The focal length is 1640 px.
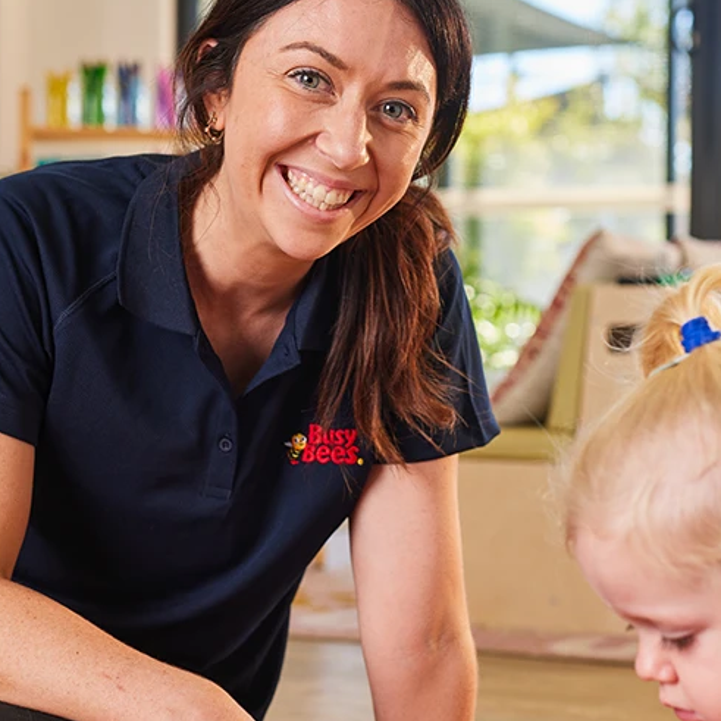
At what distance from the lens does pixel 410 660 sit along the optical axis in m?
1.43

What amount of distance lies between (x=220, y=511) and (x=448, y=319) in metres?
0.27

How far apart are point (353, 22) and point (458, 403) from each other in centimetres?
36

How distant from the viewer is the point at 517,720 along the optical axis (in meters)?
2.50

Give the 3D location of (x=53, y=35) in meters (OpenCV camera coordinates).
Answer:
(-1.16, -1.23, 6.19)

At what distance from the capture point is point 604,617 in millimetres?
3111

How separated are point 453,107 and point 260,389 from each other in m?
0.29

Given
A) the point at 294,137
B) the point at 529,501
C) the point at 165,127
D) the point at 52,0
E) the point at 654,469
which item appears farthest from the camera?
the point at 52,0

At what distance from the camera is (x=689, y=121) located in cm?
542

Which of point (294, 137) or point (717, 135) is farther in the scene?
point (717, 135)

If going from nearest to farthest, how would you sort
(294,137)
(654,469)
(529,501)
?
(654,469), (294,137), (529,501)

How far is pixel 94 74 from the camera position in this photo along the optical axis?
567cm

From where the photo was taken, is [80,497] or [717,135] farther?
[717,135]

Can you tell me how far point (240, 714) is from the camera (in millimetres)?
1155

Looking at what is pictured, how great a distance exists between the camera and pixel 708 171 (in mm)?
5386

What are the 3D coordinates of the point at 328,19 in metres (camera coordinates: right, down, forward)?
(-0.03, -0.26, 1.27)

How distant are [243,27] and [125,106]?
14.6 ft

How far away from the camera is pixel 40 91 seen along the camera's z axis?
620 centimetres

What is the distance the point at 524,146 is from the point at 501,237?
12.7 inches

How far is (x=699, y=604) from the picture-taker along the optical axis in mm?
939

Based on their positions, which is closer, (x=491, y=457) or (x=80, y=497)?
(x=80, y=497)

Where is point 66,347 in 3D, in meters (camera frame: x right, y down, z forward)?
(-0.23, -0.01, 1.31)

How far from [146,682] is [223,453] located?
0.80 ft
